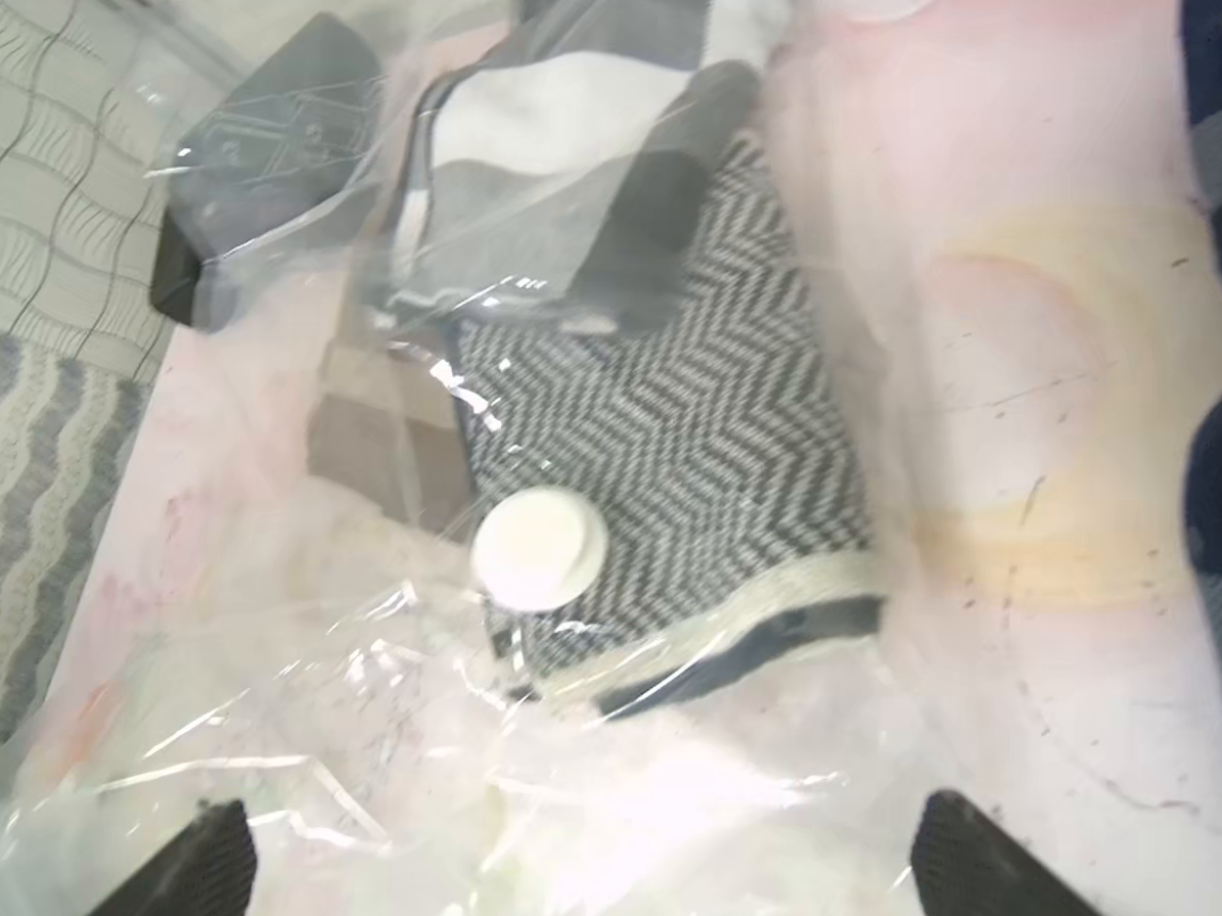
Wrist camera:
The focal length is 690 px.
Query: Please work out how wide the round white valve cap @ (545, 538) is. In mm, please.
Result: The round white valve cap @ (545, 538): about 56 millimetres.
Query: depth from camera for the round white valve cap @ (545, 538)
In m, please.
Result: 0.278 metres from the camera.
